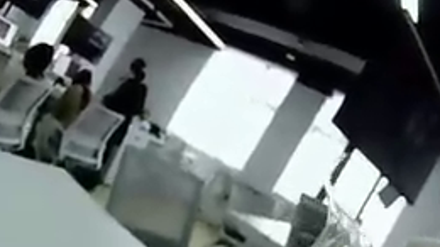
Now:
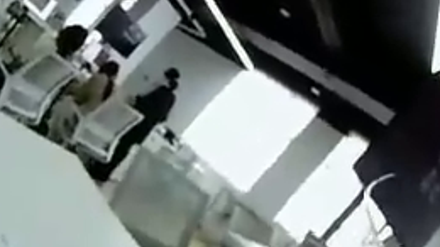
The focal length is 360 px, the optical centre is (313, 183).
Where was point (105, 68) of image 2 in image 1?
[78, 78]
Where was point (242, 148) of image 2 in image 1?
[229, 127]
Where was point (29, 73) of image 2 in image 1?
[3, 101]
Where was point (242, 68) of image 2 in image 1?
[215, 49]
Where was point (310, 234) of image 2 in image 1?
[304, 196]
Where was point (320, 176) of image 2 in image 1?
[311, 140]
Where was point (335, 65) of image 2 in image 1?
[306, 28]
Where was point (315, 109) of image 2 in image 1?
[294, 75]
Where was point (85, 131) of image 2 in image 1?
[70, 143]
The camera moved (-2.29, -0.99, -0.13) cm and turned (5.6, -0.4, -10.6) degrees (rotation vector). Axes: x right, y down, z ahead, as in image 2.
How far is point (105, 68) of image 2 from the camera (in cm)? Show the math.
In image 1: (78, 78)
Lens distortion: too large to triangulate
Estimated depth ≈ 263.4 cm
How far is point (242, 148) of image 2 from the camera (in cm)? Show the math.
In image 1: (229, 127)
Lens distortion: small
Without the rotation = (229, 127) rotated by (-5.6, 0.4, 10.6) degrees = (241, 148)
Shift in x = 241 − 242 = -1 px, too small to triangulate
Estimated depth ≈ 476.7 cm
